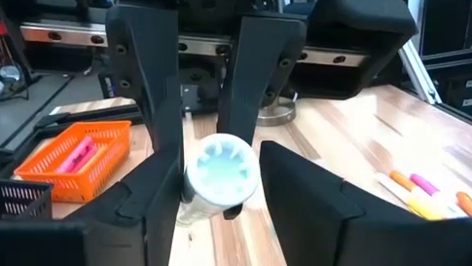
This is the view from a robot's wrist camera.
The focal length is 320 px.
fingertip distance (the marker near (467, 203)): 34.8 centimeters.
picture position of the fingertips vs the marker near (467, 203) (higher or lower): Higher.
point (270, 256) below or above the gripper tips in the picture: Below.
